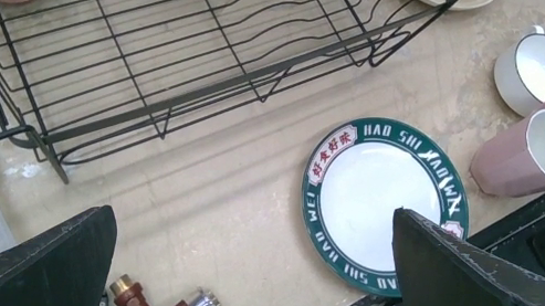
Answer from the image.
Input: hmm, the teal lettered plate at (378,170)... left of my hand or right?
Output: right
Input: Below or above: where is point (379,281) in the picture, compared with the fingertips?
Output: below
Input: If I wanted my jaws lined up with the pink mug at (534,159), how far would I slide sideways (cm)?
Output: 27.0 cm to the right
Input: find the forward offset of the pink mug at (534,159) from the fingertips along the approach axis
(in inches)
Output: approx. 8.9 in
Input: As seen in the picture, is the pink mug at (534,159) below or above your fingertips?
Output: above
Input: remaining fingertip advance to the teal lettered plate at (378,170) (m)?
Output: approx. 0.261 m
